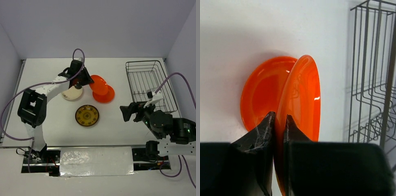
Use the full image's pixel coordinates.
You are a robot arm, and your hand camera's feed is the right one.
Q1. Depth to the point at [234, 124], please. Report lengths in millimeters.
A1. 235

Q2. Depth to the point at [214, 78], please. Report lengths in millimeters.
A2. 205

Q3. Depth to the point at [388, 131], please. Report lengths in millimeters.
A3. 665

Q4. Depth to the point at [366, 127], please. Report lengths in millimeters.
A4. 513

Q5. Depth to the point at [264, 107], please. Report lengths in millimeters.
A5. 257

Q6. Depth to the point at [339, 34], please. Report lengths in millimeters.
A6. 345

